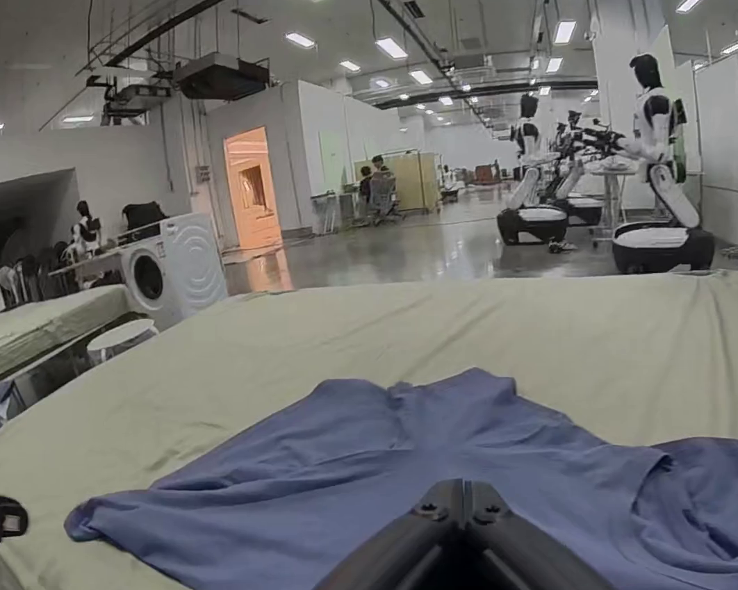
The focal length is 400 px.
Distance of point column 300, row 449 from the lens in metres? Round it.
0.5 m.
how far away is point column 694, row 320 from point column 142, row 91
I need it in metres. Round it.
8.7 m.
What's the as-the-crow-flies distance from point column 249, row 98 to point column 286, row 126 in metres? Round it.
1.2 m.
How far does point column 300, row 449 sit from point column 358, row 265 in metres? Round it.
4.0 m.
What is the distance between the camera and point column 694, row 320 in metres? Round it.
0.6 m.
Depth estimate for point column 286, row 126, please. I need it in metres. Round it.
7.5 m.
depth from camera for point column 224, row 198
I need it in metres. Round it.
8.3 m.
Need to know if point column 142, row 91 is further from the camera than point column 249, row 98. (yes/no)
No.
